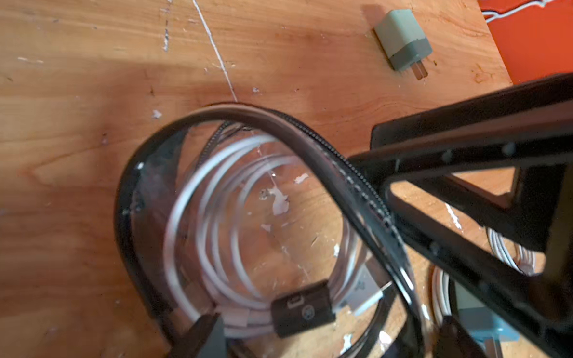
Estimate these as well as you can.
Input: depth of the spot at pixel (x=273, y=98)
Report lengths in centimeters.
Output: 19cm
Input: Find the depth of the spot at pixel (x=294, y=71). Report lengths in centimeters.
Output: 20cm
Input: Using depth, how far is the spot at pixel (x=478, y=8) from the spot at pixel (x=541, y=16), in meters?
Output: 0.13m
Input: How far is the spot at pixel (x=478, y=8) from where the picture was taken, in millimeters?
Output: 513mm
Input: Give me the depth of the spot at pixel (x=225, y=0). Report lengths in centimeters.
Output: 19cm
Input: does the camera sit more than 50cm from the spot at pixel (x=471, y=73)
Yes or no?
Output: no
